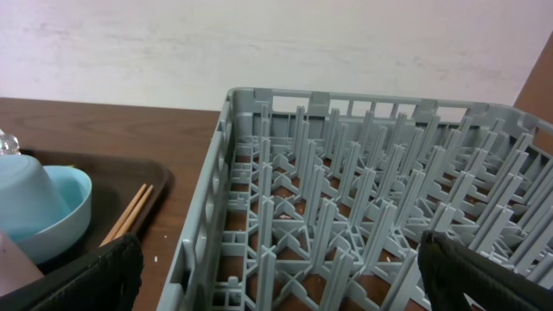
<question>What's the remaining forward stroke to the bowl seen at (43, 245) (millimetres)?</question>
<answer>125 mm.</answer>
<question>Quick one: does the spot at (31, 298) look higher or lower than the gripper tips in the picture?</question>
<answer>Lower.</answer>
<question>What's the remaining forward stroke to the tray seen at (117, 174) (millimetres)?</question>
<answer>270 mm.</answer>
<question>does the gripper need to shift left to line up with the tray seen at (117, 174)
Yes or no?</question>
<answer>Yes.</answer>
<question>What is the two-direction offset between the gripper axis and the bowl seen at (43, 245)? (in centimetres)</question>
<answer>Left: 21.4 cm; down: 11.3 cm.</answer>
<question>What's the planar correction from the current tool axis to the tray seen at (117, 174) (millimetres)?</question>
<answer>Left: 220 mm; down: 116 mm.</answer>
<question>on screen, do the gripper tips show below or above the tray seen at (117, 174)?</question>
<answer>Below.</answer>
